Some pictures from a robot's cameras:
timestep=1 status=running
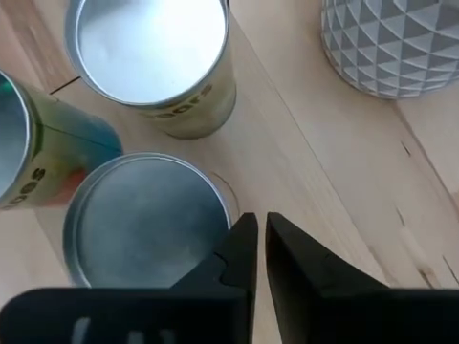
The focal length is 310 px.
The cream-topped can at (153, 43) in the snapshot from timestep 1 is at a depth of 13.1 centimeters.
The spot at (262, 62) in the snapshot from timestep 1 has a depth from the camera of 26.8 centimeters.
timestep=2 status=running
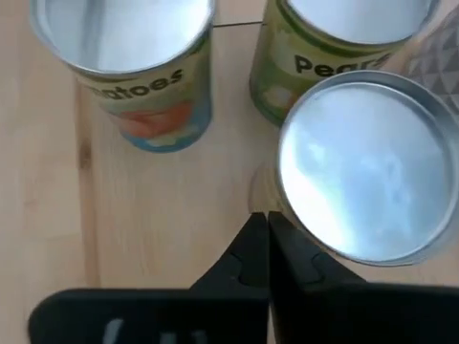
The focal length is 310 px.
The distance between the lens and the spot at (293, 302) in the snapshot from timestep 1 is 7.0 centimeters.
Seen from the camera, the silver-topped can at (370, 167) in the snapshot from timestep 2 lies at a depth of 10.9 centimeters.
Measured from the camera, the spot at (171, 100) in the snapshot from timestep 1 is 12.9 centimeters away.
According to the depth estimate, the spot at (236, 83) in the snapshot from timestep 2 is 22.2 centimeters from the camera.
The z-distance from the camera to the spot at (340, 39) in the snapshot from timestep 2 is 11.9 centimeters.
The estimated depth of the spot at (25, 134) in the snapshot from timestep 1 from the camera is 12.8 centimeters.
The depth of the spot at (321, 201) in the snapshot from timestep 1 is 26.0 centimeters.
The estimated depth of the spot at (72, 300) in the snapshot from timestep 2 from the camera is 3.5 centimeters.
